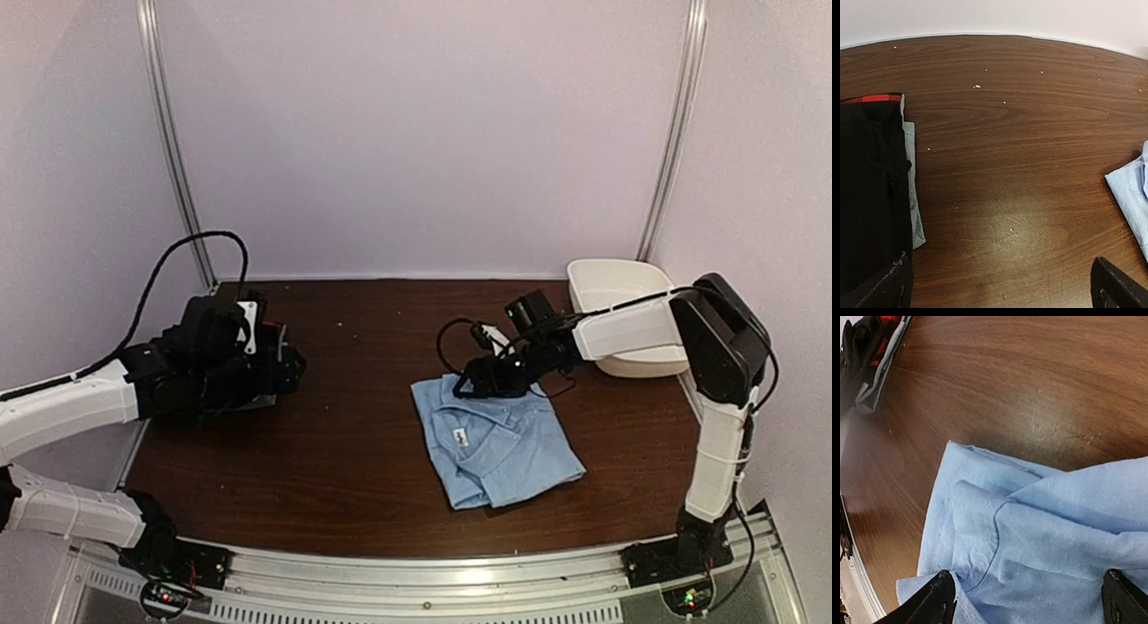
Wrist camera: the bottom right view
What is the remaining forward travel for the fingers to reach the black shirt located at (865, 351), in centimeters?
Around 24.4 cm forward.
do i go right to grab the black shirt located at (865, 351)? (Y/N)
N
